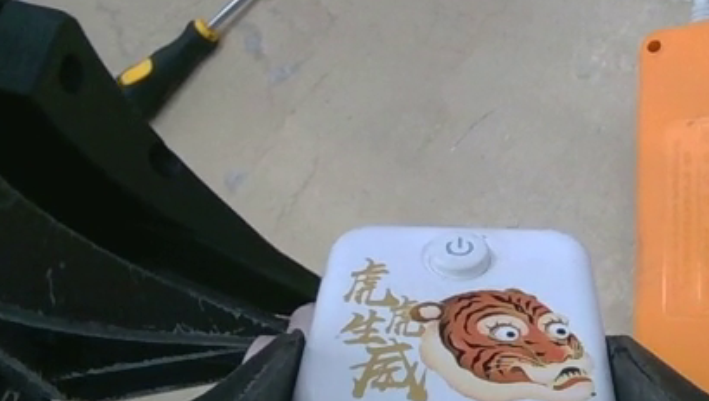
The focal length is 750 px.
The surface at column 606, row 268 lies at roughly 31 cm from the camera.
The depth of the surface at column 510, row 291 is 14 cm.
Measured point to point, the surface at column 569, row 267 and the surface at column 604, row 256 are 17 cm apart.
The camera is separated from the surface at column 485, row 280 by 15 cm.
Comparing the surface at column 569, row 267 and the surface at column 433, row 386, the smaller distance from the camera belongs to the surface at column 433, row 386.
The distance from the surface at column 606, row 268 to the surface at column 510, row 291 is 18 cm.
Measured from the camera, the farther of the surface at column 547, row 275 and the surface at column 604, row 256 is the surface at column 604, row 256.
